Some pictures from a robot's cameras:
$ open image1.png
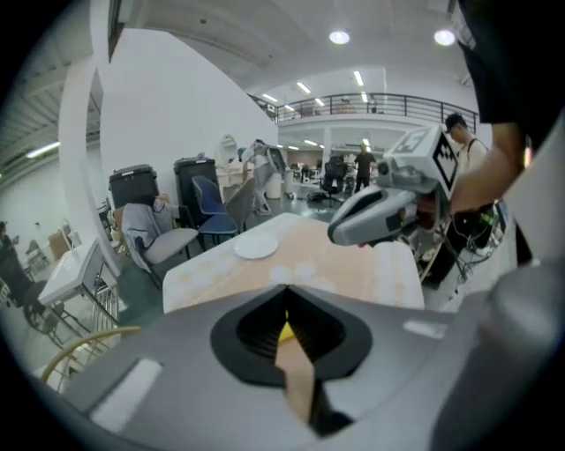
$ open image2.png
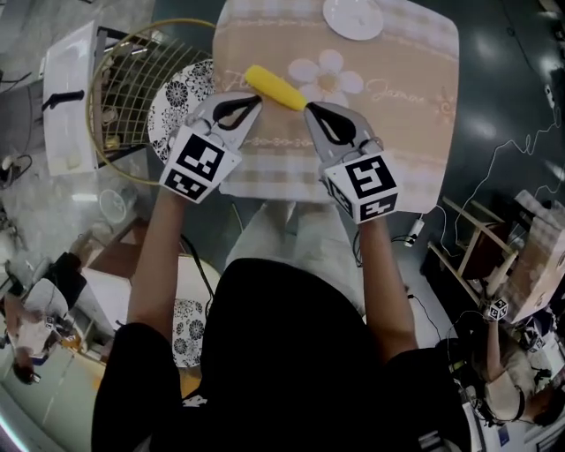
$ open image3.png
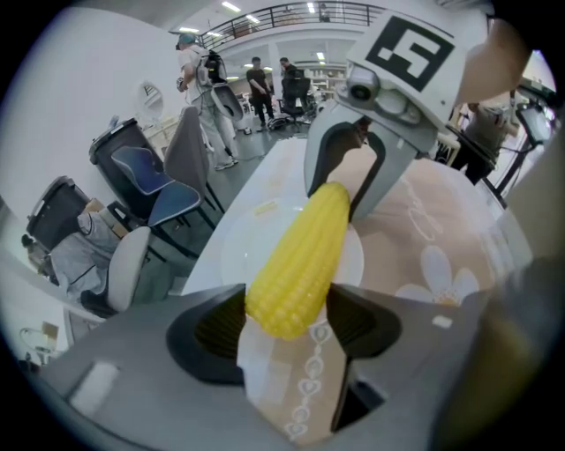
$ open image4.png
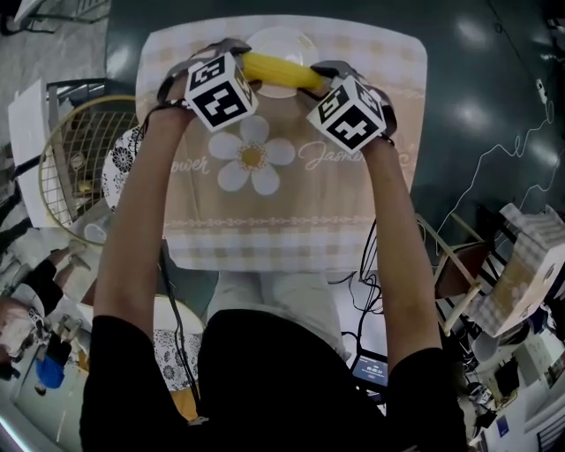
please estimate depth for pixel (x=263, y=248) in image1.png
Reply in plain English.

About 0.451 m.

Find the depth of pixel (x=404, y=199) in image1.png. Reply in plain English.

The camera is 0.118 m from pixel (x=404, y=199) in image1.png.

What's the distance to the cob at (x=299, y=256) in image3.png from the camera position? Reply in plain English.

That's 0.089 m.

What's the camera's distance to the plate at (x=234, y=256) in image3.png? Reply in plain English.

Approximately 0.152 m.

